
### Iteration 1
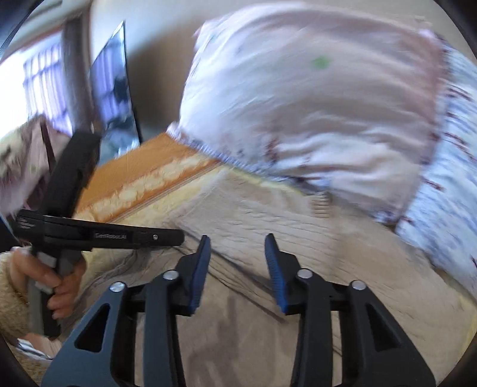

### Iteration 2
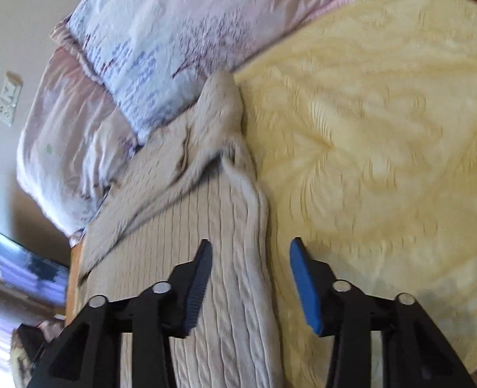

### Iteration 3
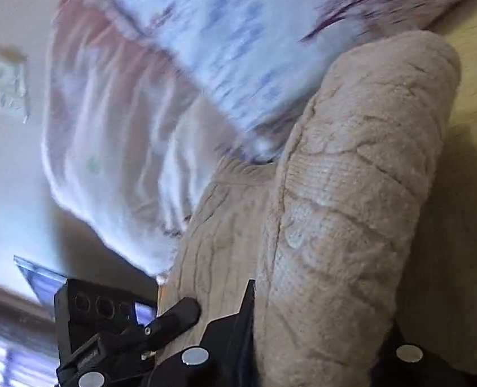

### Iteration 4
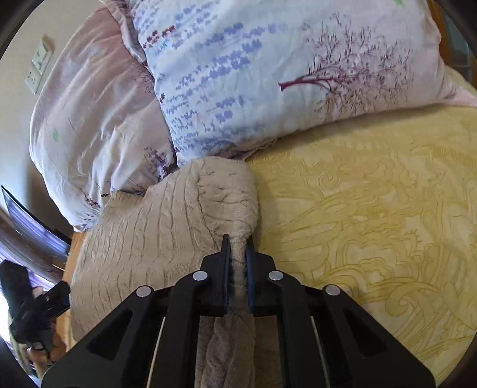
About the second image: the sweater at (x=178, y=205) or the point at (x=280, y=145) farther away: the sweater at (x=178, y=205)
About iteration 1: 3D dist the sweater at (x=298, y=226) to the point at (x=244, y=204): 80 mm
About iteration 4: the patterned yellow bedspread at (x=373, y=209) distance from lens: 104 mm
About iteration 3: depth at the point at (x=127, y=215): 518 mm
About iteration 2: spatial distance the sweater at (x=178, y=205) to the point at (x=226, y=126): 94 mm
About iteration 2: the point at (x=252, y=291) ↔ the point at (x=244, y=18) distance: 307 mm
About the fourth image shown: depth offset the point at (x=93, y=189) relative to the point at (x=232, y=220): 146 mm
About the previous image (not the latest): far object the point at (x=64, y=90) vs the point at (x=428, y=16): the point at (x=64, y=90)
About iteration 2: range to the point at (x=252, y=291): 121 mm
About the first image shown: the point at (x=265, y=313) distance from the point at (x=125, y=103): 861 mm
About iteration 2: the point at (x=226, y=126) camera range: 196 mm
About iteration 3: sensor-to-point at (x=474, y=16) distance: 146 mm
